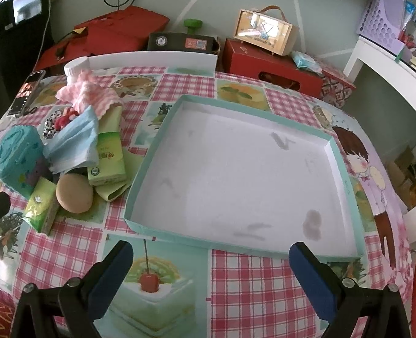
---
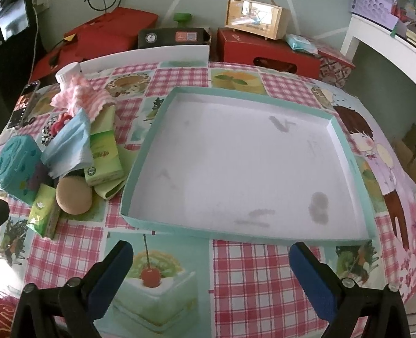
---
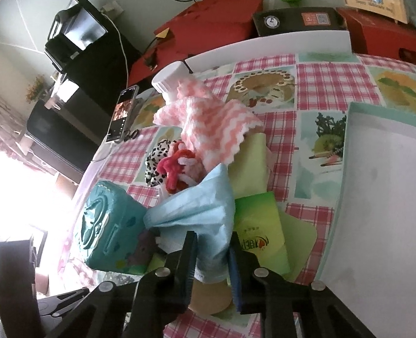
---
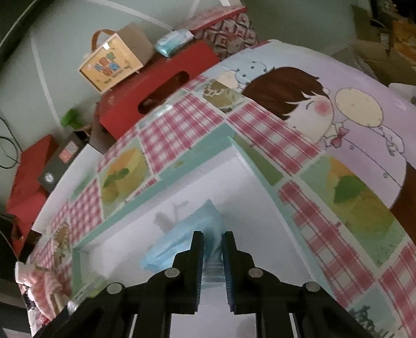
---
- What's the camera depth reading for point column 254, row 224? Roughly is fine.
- 16 centimetres.
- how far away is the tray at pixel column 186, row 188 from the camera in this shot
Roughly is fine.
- 21 centimetres.
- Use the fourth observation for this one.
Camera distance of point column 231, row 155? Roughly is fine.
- 20 centimetres.
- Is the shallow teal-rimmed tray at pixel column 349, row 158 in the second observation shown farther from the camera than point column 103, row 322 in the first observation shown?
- Yes.
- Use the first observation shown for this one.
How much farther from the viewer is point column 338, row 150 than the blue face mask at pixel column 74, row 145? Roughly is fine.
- 10 centimetres.
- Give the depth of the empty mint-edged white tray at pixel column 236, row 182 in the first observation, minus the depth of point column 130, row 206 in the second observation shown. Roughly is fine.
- 5 centimetres.
